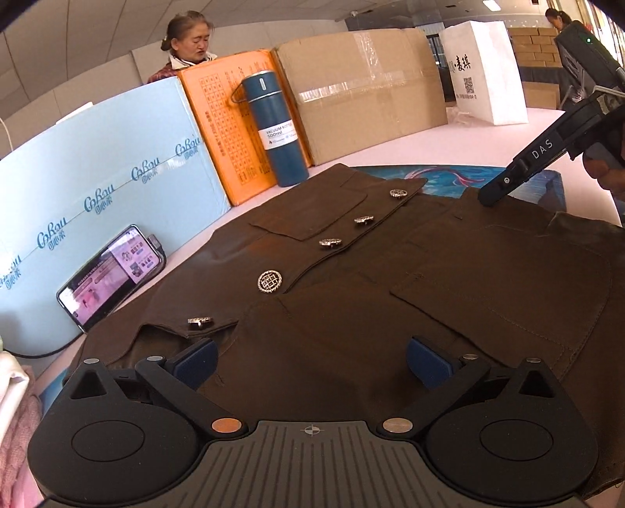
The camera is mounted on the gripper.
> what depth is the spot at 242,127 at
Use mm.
Roughly 501 millimetres.
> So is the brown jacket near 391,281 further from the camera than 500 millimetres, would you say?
No
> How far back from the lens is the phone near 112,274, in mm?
I'd say 344 millimetres.
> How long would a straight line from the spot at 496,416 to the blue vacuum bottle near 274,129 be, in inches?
Somewhere around 20.5 inches.
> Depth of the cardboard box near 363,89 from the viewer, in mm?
The cardboard box near 363,89 sits about 553 millimetres away.
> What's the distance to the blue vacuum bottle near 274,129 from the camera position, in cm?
Looks like 47.5 centimetres.
